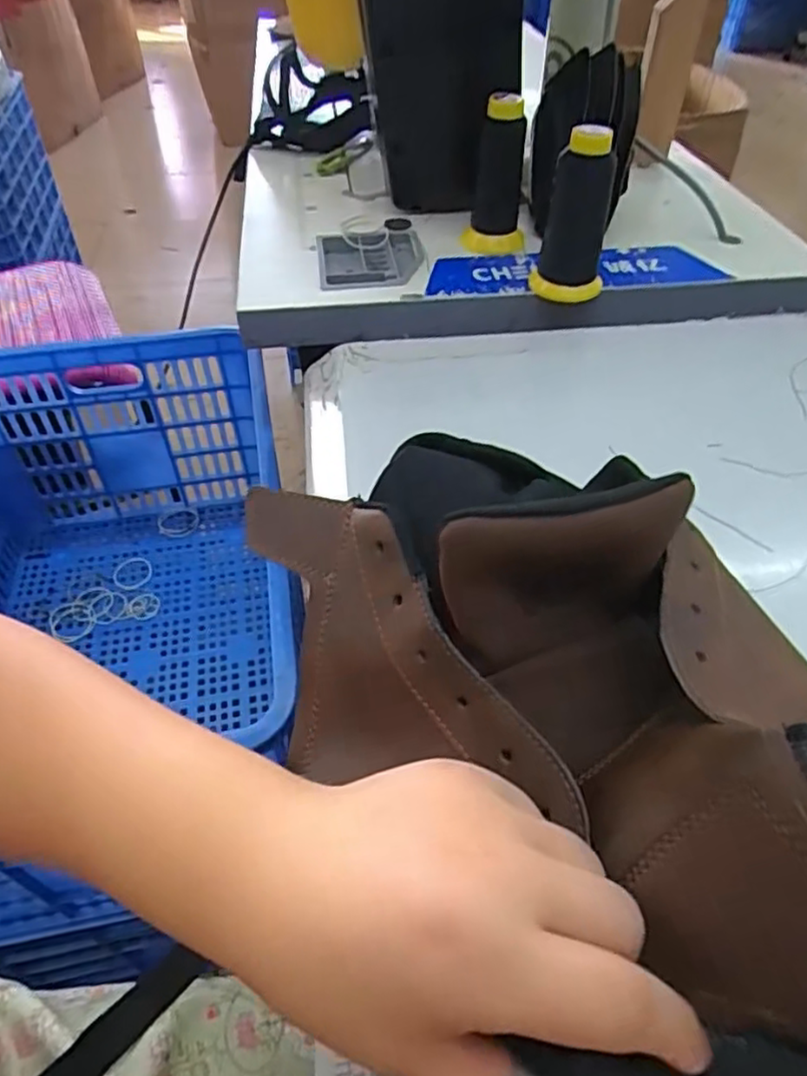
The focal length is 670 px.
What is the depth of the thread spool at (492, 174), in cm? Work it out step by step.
Edge pixels: (496, 93), (492, 255)
Physical span ≈ 15.0 cm
Span in the image = √((496 - 492)² + (255 - 93)²) = 162 px
Distance = focal length × physical span / span in the image = 670 × 15.0 / 162 = 62.0 cm
